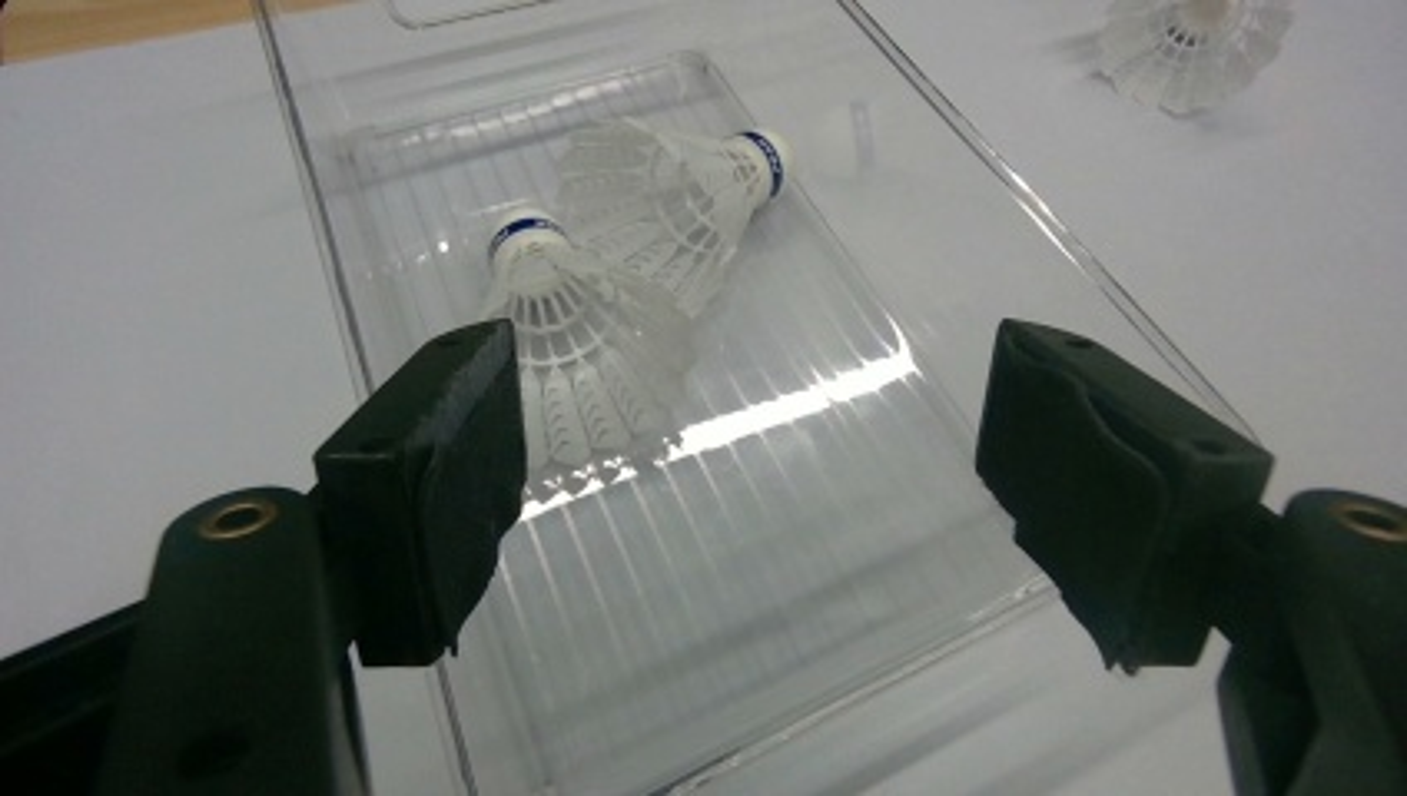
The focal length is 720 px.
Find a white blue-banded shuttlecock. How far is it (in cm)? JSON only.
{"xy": [598, 323], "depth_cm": 23.3}
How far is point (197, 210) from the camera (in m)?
0.25
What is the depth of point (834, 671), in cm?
18.8
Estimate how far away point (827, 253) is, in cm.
26.0
